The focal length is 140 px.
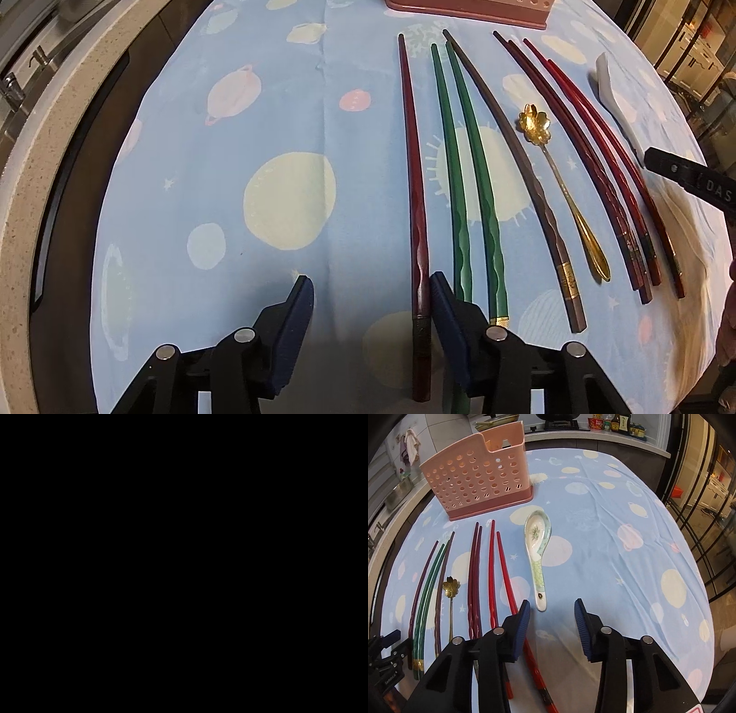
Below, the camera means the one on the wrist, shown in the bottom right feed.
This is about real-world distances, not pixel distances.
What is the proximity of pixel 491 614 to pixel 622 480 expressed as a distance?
367 mm

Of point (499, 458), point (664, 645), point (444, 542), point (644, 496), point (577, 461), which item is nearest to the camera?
point (664, 645)

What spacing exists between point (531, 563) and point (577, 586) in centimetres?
5.7

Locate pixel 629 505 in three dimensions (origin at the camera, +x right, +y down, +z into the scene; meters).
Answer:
(0.137, -0.112, 0.209)

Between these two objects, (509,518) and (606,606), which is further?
(509,518)

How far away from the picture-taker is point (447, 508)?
204mm

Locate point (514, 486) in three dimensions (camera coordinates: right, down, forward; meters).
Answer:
(-0.063, -0.133, 0.198)

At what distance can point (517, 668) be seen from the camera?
108mm

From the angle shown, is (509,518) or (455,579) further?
(509,518)

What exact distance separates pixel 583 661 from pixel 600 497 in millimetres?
245

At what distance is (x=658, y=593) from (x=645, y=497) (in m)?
0.214

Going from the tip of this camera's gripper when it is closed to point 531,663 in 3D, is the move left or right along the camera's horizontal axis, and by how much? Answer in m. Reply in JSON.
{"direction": "left", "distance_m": 0.021}

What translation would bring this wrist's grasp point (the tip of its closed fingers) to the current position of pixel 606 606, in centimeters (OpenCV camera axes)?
(5.3, 0.2, 0.3)

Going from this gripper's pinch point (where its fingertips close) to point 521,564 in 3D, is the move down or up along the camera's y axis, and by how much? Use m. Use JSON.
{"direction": "up", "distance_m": 0.041}

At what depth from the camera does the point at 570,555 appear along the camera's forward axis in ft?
0.537

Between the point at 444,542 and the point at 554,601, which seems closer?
the point at 554,601

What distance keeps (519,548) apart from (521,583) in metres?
0.049

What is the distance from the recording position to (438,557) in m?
0.181

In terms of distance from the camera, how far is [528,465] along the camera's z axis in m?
0.323

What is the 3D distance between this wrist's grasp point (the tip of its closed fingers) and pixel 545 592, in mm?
21

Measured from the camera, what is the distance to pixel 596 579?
147 mm

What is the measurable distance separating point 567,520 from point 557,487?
4.05 inches

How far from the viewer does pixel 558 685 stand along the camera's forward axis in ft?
0.323

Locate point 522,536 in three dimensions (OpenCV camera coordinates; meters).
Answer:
(-0.041, -0.044, 0.185)

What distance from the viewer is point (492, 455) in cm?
13.9

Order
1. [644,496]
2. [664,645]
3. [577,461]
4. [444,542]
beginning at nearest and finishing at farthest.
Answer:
[664,645]
[444,542]
[644,496]
[577,461]

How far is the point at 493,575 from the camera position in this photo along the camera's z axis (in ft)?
0.512
